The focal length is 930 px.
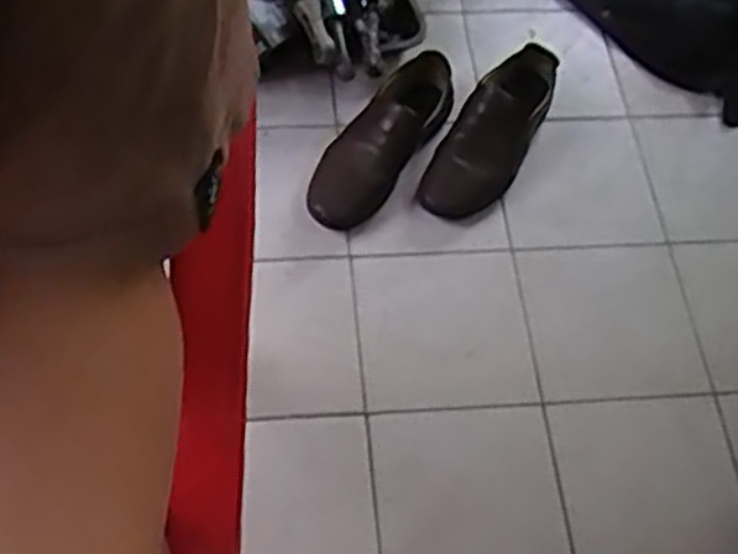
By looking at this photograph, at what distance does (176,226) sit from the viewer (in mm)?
339

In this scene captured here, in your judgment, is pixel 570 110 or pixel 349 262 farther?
pixel 570 110

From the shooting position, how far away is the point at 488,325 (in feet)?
3.530

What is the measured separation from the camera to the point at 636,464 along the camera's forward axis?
3.469ft

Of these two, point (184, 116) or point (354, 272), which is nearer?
point (184, 116)

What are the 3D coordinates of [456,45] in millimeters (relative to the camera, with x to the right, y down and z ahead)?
(122, -324, 1295)

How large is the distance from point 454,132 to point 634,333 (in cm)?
32.5

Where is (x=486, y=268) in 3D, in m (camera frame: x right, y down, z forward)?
(0.140, -0.010, 1.118)

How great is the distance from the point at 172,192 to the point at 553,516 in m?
0.764

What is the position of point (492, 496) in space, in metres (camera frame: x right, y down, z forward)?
(0.130, 0.231, 0.992)

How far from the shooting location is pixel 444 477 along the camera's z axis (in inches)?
39.45

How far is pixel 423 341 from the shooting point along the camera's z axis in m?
1.067

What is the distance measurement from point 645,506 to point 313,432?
1.230ft

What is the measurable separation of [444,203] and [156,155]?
2.820ft

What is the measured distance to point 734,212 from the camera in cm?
119.8

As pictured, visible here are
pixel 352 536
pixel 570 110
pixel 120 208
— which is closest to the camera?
pixel 120 208

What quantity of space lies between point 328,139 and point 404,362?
0.334m

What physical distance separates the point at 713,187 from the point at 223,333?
94.1 cm

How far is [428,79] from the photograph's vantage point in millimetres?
1180

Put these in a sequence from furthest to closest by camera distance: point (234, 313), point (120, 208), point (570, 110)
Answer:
point (570, 110) → point (234, 313) → point (120, 208)

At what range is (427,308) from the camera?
108.3cm

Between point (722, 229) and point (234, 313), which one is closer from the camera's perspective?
point (234, 313)

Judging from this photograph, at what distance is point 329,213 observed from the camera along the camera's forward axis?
1114mm
